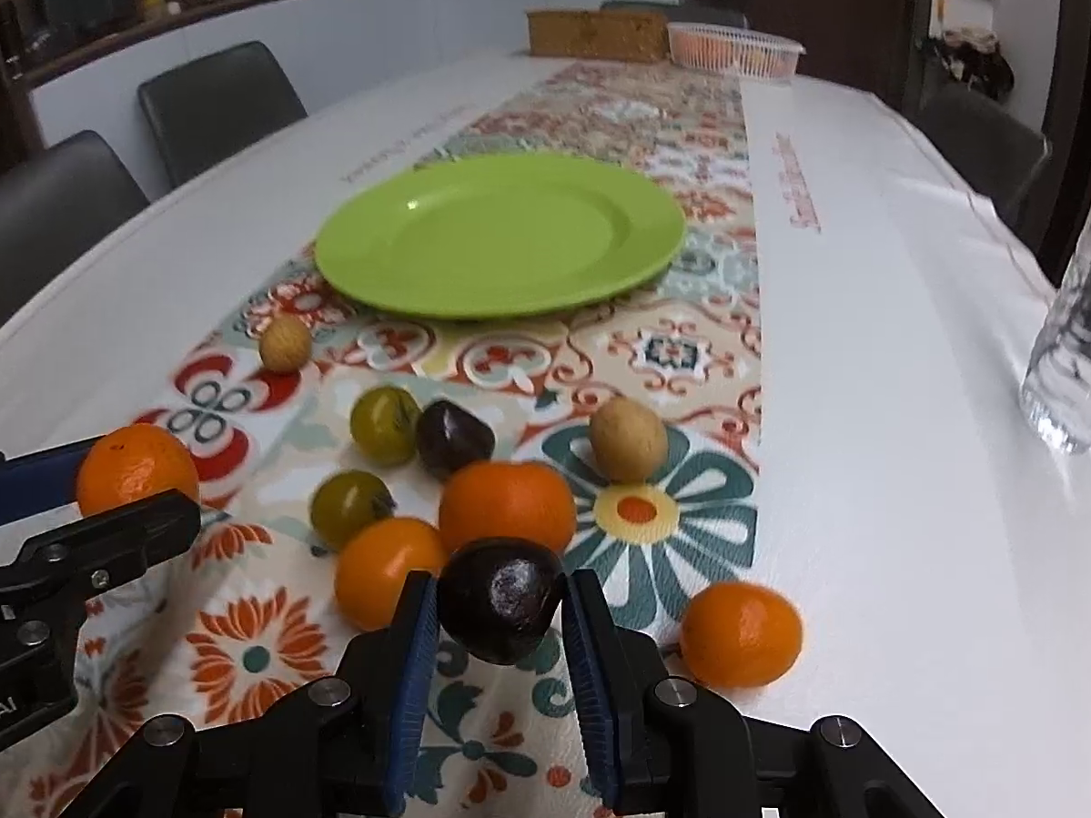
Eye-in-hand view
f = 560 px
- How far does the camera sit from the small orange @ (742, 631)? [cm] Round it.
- Roughly 13 cm.
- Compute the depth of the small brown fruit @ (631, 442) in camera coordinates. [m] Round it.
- Maybe 0.18 m.
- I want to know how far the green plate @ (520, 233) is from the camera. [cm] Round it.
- 32 cm from the camera.
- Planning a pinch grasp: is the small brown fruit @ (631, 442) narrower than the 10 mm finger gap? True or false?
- False
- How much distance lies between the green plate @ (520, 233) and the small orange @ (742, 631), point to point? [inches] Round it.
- My estimate is 10 in.
